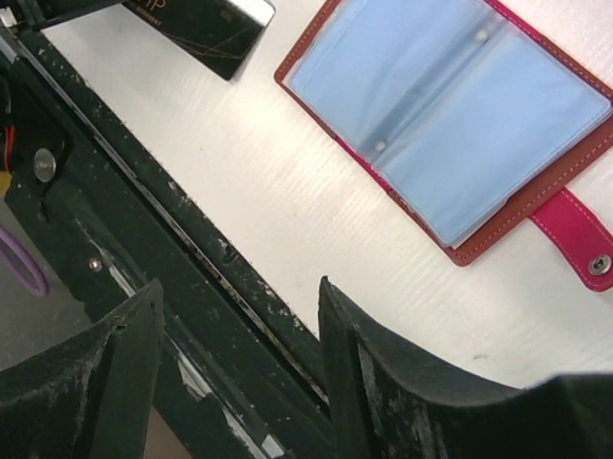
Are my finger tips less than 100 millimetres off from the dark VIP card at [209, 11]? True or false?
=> False.
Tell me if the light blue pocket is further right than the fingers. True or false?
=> True.
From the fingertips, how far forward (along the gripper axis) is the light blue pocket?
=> 129 millimetres.
